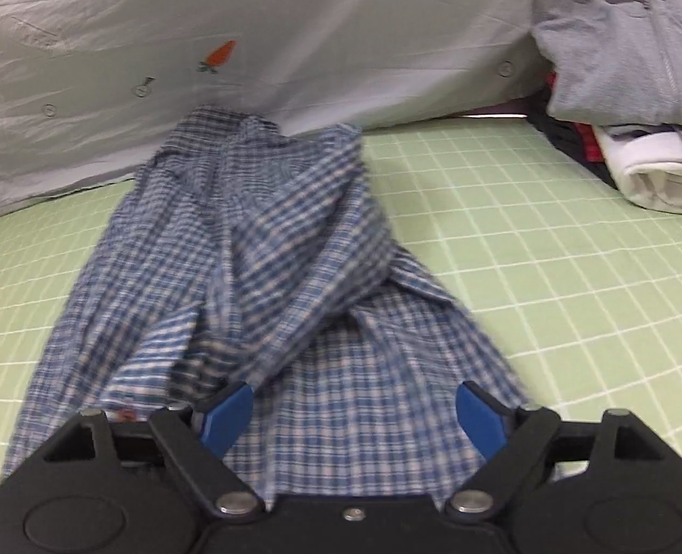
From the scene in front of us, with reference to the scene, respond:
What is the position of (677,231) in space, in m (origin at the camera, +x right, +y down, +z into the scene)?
(0.384, -0.056, 0.336)

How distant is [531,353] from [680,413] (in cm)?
12.9

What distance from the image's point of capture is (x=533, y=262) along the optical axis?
325 millimetres

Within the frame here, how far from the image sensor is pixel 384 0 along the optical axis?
43.6 cm

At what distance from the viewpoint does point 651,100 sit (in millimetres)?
318

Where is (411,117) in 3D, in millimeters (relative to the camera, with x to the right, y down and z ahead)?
(103, -240, 560)

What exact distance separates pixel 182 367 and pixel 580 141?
0.539 m

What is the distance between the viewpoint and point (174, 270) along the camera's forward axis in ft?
1.005

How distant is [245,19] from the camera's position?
1.491ft

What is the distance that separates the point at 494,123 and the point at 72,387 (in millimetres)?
638

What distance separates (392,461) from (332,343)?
98 millimetres

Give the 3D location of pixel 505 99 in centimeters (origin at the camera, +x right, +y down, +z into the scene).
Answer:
(26.1, -28.8, 55.9)

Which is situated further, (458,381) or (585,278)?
(585,278)

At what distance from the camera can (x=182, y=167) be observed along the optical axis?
1.648ft

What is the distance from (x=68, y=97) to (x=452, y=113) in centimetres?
62.8

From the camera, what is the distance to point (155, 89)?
524 millimetres

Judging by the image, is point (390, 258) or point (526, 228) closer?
point (390, 258)

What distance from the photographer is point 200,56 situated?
1.620ft

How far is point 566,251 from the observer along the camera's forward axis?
0.331 metres

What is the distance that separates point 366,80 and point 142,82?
34.2 cm

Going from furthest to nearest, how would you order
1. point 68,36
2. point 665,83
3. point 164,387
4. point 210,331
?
point 68,36 → point 665,83 → point 210,331 → point 164,387

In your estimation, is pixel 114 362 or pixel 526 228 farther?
pixel 526 228

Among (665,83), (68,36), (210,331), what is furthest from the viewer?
(68,36)
